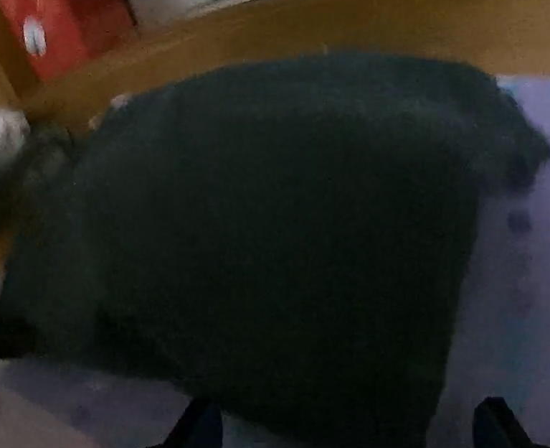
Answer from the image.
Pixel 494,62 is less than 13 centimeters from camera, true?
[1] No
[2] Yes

1

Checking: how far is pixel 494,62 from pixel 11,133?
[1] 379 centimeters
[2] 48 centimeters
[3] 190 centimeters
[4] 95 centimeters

2

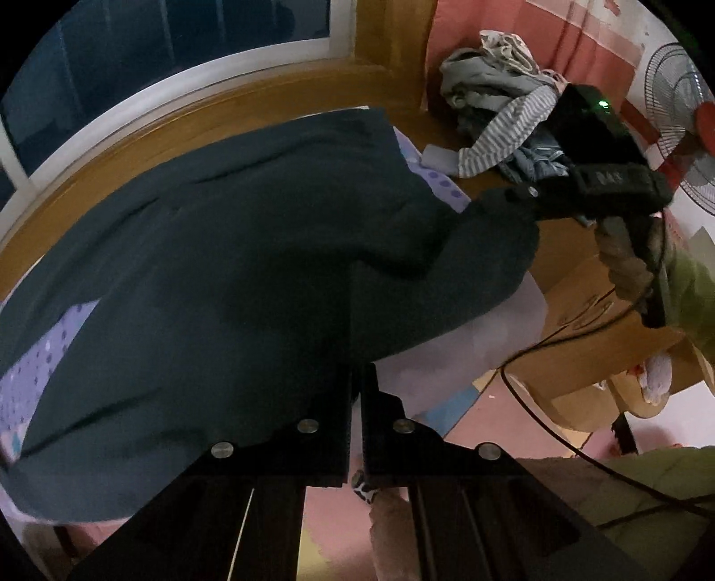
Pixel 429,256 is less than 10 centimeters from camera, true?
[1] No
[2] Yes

1

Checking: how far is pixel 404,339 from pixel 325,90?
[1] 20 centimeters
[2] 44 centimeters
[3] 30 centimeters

2

